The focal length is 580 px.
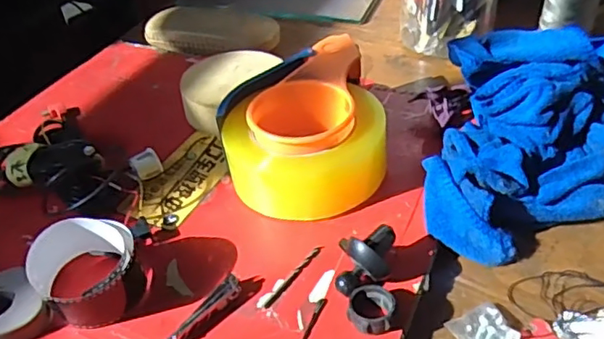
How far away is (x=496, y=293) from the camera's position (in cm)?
37.5

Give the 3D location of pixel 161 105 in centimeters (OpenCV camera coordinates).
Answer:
(-13.4, -6.1, 55.2)

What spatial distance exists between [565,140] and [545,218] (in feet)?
0.275

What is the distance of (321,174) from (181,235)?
4.33 inches

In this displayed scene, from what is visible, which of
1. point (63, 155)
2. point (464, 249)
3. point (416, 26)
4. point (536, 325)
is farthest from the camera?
point (416, 26)

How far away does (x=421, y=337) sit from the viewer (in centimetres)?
35.1

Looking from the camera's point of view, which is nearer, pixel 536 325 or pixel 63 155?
pixel 536 325

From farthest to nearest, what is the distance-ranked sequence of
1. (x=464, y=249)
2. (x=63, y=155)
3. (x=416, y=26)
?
(x=416, y=26)
(x=63, y=155)
(x=464, y=249)

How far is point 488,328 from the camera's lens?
1.141 feet

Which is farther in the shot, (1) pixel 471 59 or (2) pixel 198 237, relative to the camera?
(1) pixel 471 59

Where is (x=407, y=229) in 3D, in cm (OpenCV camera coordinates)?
(7.2, 4.2, 40.2)

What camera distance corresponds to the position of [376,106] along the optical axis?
0.438 m

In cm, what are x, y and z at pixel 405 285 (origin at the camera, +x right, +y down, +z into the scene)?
(6.5, 7.3, 36.4)

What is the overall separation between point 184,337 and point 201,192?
0.136 m

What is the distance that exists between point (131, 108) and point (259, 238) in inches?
8.87

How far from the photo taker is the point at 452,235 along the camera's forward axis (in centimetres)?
38.8

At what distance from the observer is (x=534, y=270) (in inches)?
15.24

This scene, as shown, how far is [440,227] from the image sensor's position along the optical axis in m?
0.389

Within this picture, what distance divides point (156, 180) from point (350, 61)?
0.601 feet

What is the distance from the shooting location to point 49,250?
358 millimetres

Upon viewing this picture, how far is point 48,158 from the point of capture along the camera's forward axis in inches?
17.43

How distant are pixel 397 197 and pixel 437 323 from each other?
0.101 m
